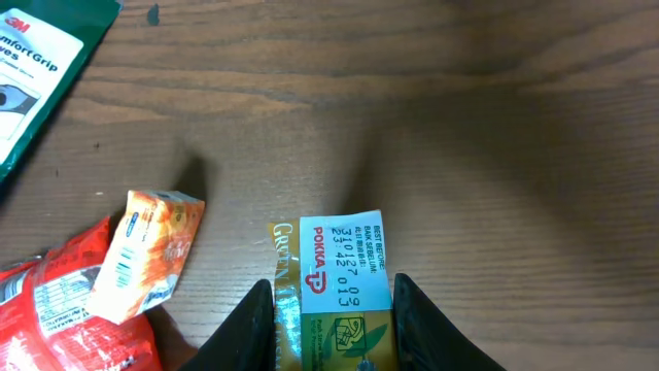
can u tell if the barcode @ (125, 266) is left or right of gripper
Left.

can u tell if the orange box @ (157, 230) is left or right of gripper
Left.

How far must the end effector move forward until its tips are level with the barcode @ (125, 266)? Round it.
Close to 3 inches.

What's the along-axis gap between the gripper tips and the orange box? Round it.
Something like 3 inches.

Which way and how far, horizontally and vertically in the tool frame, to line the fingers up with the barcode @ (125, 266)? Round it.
You'd move 4 inches to the left and 2 inches down.

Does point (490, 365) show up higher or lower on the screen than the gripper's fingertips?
In the picture, point (490, 365) appears lower than the gripper's fingertips.

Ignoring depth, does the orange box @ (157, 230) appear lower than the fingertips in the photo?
No.

